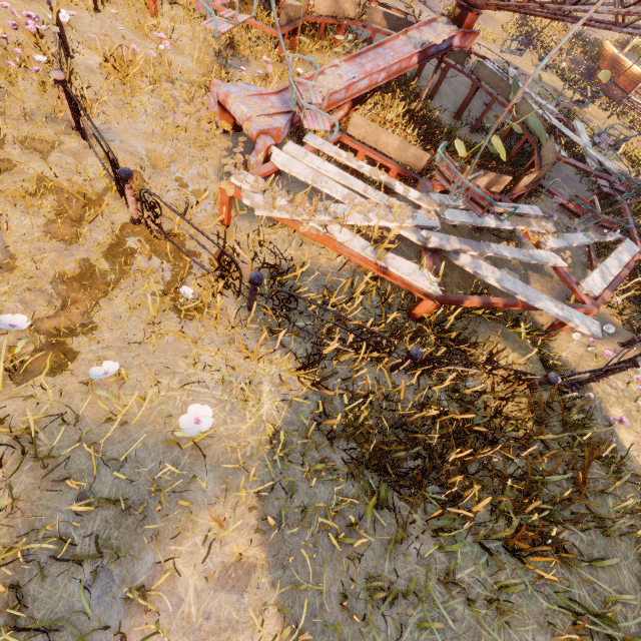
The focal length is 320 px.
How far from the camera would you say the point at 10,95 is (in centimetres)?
474

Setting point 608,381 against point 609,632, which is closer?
point 609,632

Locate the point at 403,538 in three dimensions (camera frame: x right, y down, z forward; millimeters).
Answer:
(757, 1997, 2938)

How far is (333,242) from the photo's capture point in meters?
4.21

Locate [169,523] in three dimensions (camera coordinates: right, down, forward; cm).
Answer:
(-124, 167, 264)

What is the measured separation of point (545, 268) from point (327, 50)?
26.6 feet

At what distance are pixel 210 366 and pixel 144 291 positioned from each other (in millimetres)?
1344

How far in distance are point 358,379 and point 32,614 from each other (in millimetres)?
3268

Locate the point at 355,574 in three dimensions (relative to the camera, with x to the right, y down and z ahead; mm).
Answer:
(271, 1994, 2518)

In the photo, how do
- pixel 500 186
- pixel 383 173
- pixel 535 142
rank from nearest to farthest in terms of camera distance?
pixel 383 173 < pixel 500 186 < pixel 535 142

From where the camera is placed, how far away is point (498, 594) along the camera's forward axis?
2828 millimetres

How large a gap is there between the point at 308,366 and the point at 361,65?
5.76 metres

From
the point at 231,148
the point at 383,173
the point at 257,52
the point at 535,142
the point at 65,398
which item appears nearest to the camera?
the point at 65,398

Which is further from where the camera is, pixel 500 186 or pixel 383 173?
pixel 500 186

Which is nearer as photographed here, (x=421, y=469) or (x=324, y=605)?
(x=324, y=605)

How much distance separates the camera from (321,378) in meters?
3.79

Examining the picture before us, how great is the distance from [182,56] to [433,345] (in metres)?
7.60

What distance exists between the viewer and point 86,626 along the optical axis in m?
2.25

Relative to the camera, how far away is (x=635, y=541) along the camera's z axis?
12.0ft

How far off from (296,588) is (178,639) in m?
0.88

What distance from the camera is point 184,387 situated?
331 cm

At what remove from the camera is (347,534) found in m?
2.87

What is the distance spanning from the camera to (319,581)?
265 cm
